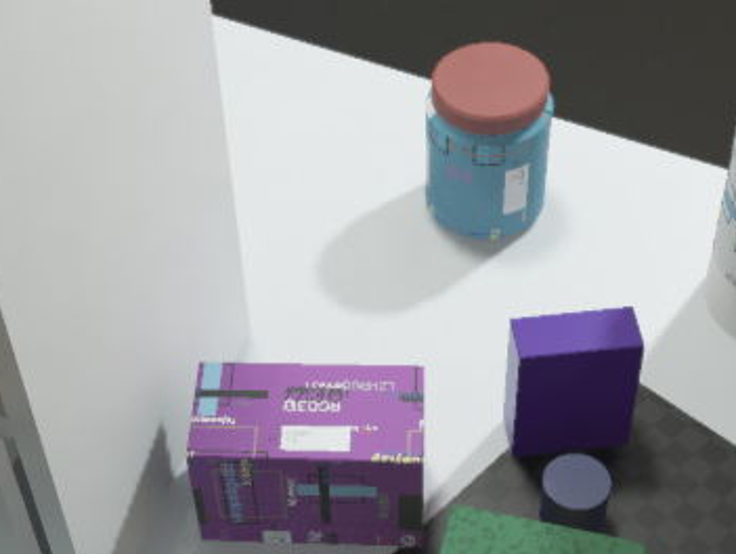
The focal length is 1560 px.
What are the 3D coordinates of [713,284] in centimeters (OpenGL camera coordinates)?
(20.6, -0.5, -94.7)

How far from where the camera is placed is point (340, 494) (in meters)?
0.82

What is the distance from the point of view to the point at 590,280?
3.227 ft

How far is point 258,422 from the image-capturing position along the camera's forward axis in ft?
2.66

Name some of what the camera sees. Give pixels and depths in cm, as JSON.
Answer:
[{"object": "jar", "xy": [487, 141], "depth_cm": 94.1}, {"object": "box", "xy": [309, 454], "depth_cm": 79.8}]

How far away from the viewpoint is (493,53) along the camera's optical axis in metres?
0.97

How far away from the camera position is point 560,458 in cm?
85.1

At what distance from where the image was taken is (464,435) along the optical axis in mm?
905

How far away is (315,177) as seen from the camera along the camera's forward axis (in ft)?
3.45

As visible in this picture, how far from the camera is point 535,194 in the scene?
0.99 metres
